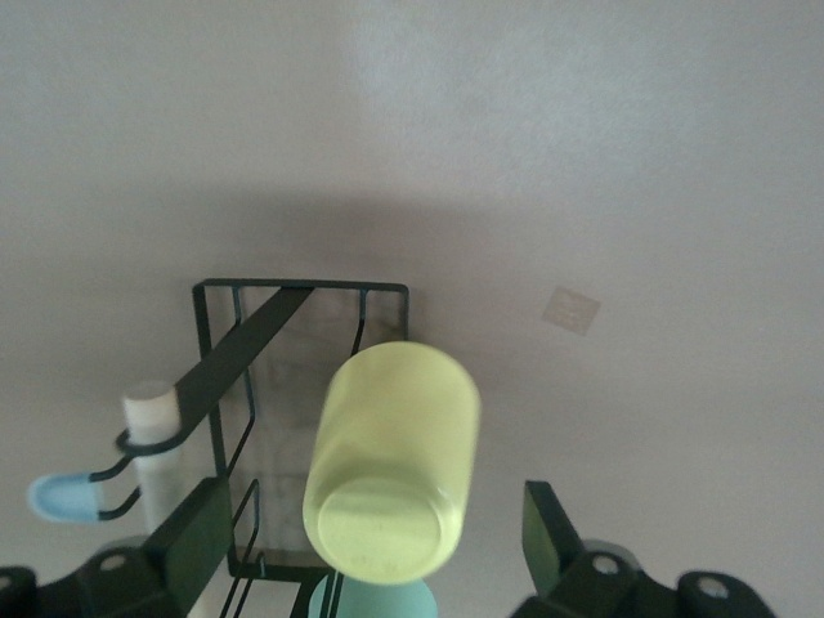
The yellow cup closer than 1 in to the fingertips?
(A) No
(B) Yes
B
